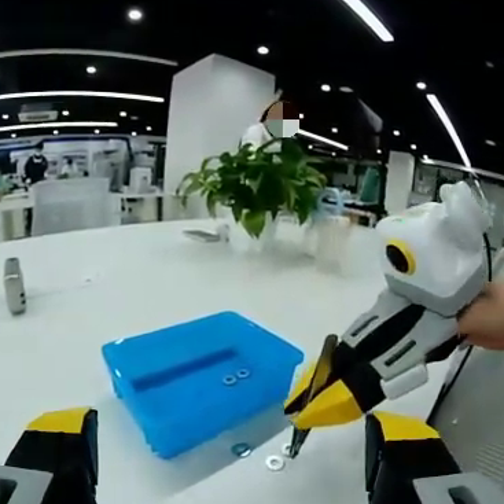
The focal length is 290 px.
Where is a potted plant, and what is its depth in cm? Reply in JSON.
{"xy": [265, 180], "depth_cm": 68.3}
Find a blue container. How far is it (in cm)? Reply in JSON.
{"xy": [170, 372], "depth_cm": 30.3}
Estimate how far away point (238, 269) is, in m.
0.684
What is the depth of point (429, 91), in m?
2.511
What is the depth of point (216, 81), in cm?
245.3
